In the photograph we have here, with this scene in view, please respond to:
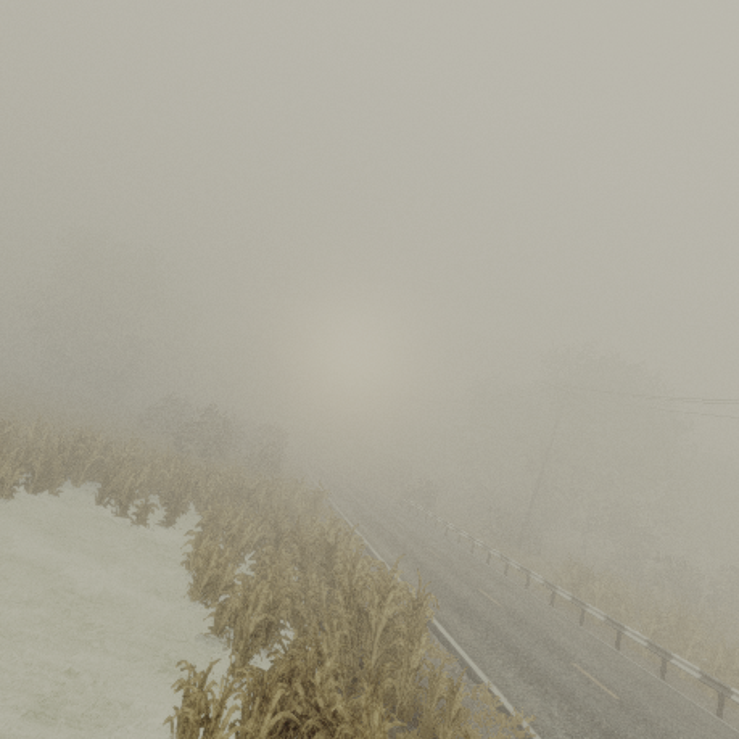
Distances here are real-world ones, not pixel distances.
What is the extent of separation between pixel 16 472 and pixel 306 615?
10123mm

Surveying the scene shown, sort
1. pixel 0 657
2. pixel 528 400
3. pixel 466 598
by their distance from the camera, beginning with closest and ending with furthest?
pixel 0 657 < pixel 466 598 < pixel 528 400

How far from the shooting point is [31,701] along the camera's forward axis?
835 cm

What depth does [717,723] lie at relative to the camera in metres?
14.5

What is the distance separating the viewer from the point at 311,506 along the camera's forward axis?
81.4 feet

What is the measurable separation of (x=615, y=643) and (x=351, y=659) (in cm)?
1275

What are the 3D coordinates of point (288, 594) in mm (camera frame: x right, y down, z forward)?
(-1830, 4893, 11916)

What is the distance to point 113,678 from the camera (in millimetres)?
9637

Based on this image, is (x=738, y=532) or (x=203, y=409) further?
(x=738, y=532)

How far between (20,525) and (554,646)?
1600cm

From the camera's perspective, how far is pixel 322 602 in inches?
526

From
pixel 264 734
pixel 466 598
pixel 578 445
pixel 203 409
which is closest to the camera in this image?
pixel 264 734

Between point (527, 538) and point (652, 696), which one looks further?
point (527, 538)

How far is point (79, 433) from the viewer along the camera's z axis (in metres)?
21.3

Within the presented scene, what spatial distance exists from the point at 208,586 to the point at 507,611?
1078 centimetres

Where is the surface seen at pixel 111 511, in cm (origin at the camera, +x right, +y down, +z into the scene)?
(-940, 503, 1885)

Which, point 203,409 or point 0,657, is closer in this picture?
point 0,657

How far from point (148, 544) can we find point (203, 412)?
18.2 m
